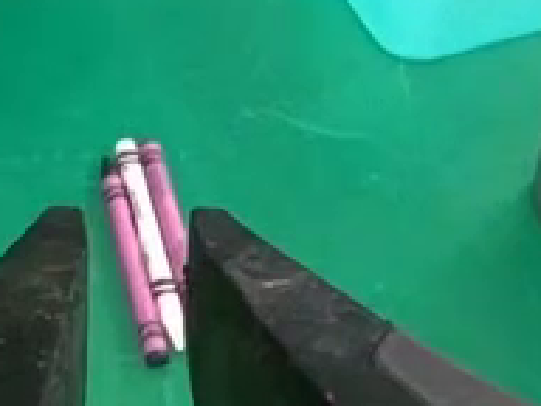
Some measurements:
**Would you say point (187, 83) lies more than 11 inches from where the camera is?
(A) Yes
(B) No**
(A) Yes

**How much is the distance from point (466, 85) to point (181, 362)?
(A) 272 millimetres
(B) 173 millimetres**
(B) 173 millimetres

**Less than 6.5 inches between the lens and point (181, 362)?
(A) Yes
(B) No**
(B) No

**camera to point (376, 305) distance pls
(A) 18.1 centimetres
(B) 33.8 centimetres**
(B) 33.8 centimetres

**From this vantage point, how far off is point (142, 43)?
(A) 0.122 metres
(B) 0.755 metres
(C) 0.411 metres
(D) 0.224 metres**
(C) 0.411 metres

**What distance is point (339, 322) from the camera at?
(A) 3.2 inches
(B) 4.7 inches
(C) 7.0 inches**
(A) 3.2 inches

